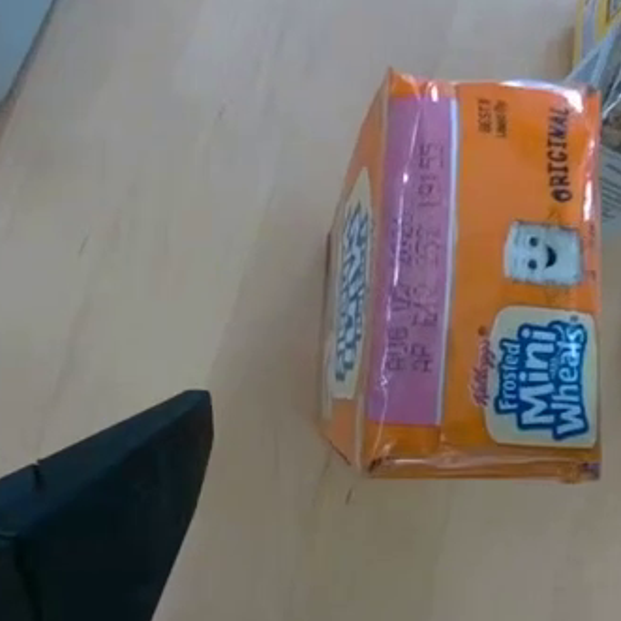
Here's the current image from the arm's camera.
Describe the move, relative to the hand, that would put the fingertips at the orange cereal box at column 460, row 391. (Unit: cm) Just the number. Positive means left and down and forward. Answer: -0.5, -1.1, -1.1
